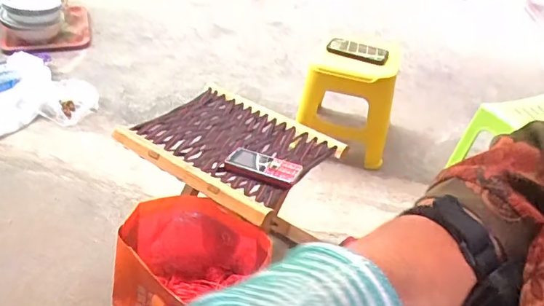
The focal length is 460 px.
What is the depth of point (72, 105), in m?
1.409
